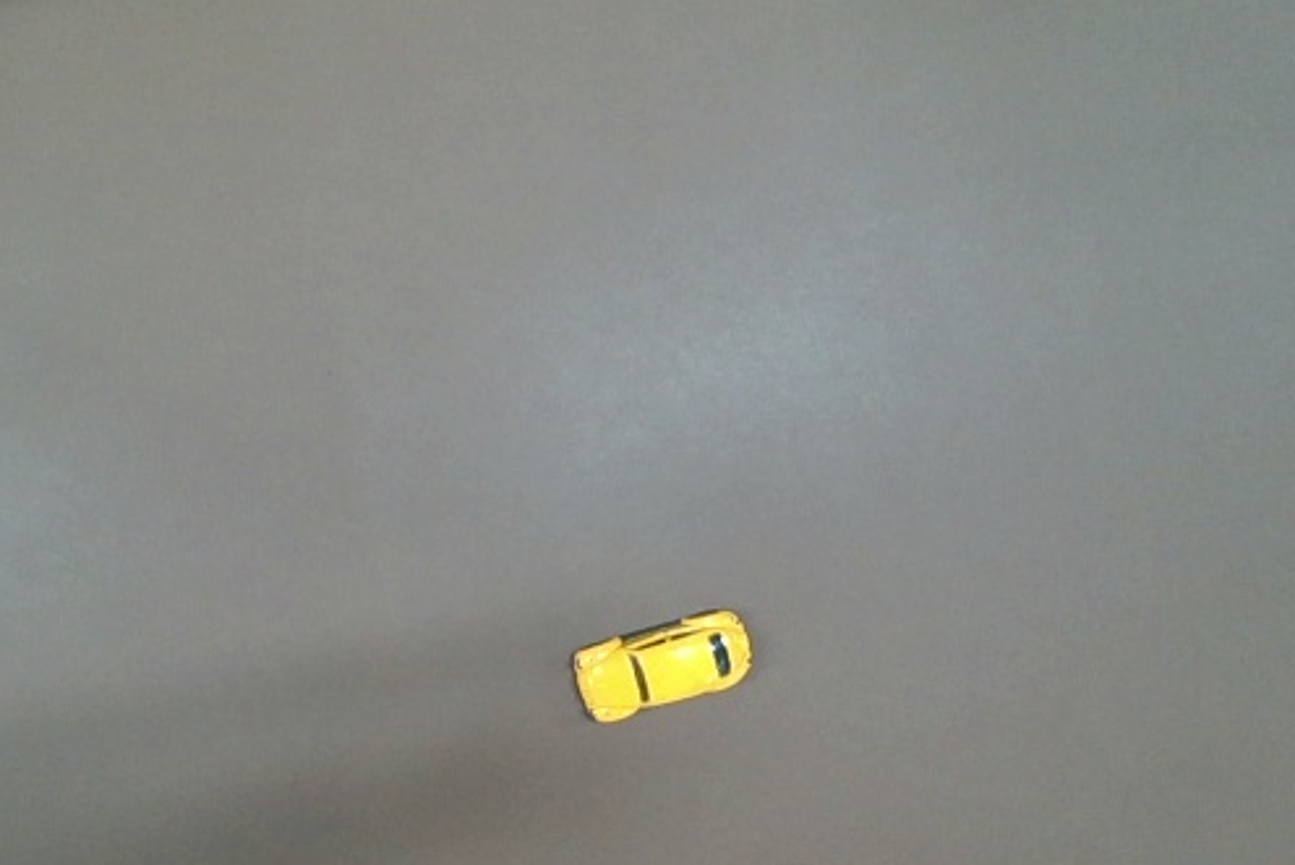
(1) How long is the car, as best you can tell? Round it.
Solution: 11 centimeters.
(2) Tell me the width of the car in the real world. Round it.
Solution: 5 centimeters.
